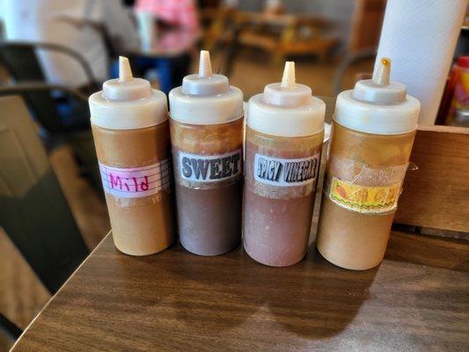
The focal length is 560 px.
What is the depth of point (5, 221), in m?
0.58
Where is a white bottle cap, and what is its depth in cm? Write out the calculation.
Pixel: (377, 105)
Edge pixels: (335, 104), (419, 106)
Apparent size = √((419 - 335)² + (106 - 104)²) = 84 px
Real size ≈ 6.5 cm
Distance = focal length · real size / apparent size = 560 · 6.5 / 84 = 43.3 cm
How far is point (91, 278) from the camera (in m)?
0.49
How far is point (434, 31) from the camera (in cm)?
50.7
